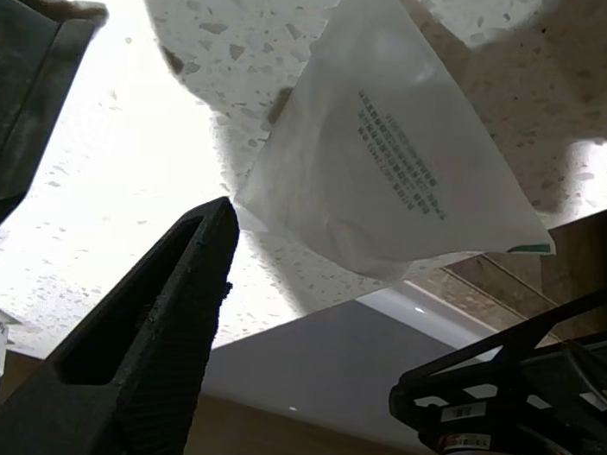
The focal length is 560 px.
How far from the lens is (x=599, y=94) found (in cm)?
12.2

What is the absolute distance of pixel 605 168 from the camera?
0.469 ft

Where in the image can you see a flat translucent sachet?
[392, 160]

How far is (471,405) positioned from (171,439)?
306mm

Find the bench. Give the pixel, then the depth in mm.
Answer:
[98,160], 179 mm

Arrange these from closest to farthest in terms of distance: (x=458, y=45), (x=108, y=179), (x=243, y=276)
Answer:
1. (x=458, y=45)
2. (x=108, y=179)
3. (x=243, y=276)

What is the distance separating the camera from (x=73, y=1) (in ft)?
0.430

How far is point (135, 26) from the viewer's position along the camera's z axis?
0.134 m

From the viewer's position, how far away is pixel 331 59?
0.128 meters

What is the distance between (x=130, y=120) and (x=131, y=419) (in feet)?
0.335

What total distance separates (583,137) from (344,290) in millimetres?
120

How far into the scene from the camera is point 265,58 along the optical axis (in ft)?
0.438

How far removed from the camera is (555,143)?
5.44 inches

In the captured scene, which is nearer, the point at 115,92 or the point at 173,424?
the point at 173,424

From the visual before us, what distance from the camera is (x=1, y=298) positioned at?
28.9 cm

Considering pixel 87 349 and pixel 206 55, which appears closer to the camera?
pixel 87 349

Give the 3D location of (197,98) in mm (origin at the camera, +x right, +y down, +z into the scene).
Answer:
(-26, -32, 150)

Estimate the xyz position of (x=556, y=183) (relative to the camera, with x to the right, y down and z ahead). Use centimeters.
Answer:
(7.2, -1.3, 15.1)

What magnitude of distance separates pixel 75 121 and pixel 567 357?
10.23 inches
